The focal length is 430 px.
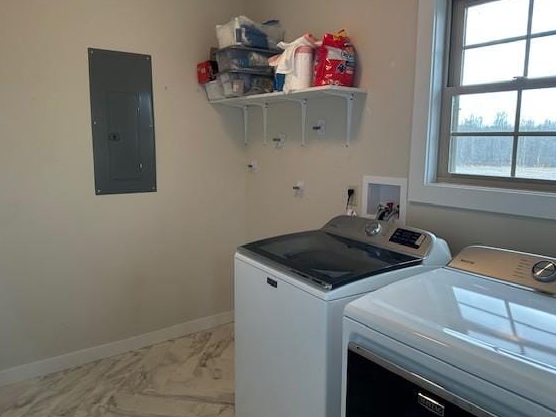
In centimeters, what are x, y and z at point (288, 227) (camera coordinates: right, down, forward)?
(7, 12, 277)

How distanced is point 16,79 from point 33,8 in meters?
0.39

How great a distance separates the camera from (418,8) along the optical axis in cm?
186

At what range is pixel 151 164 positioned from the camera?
2.74 meters

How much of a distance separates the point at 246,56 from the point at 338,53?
2.13 ft

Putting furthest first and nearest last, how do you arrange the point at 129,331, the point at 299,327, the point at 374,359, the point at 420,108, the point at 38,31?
the point at 129,331 → the point at 38,31 → the point at 420,108 → the point at 299,327 → the point at 374,359

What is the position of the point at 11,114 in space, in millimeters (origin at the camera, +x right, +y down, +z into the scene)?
(-1417, -500, 2277)

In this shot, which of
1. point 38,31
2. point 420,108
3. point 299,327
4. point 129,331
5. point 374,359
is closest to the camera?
point 374,359

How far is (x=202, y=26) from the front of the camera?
2826mm

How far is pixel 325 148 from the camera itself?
7.96 ft

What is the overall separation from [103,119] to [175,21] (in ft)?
2.57

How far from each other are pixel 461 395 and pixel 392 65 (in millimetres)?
1490

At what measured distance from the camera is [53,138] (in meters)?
2.40

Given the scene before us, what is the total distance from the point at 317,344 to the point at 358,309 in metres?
0.25

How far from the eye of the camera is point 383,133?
2.09m

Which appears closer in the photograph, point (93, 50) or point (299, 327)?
point (299, 327)

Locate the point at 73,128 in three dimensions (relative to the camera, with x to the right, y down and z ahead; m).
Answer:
(-1.17, -0.46, 2.45)

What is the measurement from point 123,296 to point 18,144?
1.10 m

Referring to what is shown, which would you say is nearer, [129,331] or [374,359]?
[374,359]

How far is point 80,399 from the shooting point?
2325 millimetres

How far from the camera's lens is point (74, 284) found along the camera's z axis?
2.59 meters

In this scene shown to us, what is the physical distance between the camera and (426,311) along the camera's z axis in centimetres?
119
